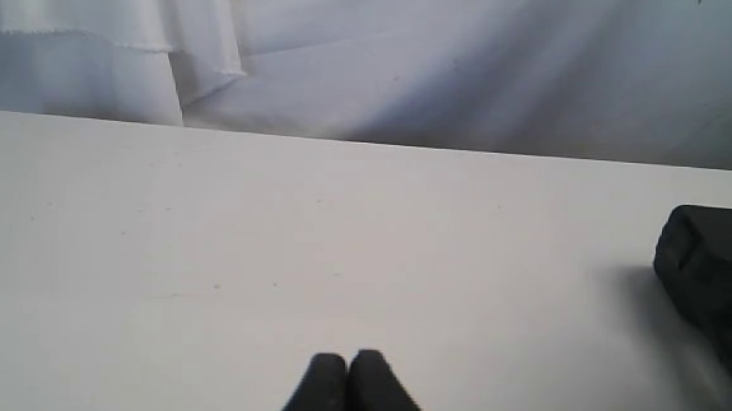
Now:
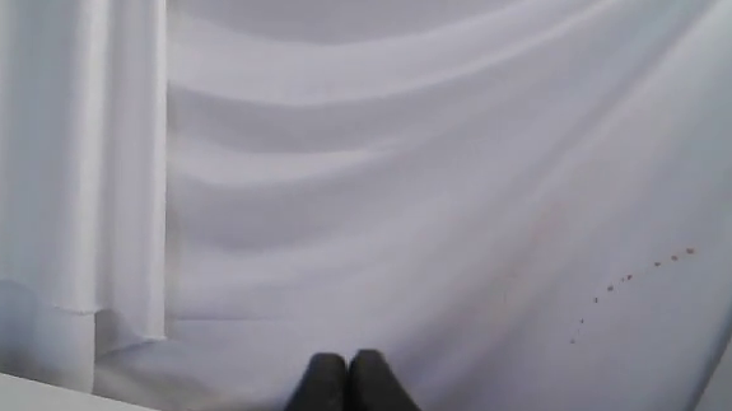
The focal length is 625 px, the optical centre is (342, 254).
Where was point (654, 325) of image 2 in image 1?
out of view
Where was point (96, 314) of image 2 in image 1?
[169, 54]
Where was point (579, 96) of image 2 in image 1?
out of view
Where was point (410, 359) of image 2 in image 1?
[510, 55]
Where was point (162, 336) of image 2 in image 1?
[240, 71]
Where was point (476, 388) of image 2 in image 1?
[588, 77]
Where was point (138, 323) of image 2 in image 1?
[213, 59]
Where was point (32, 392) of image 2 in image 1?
[125, 128]
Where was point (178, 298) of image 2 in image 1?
[250, 30]
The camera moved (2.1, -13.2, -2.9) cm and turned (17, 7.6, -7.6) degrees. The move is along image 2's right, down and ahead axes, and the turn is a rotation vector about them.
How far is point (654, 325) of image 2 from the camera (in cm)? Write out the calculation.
In image 1: out of view, so can't triangulate
Depth by eye ~ 87.0 cm
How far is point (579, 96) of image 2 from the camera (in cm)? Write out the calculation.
In image 1: out of view, so can't triangulate
Depth by eye ~ 80.6 cm
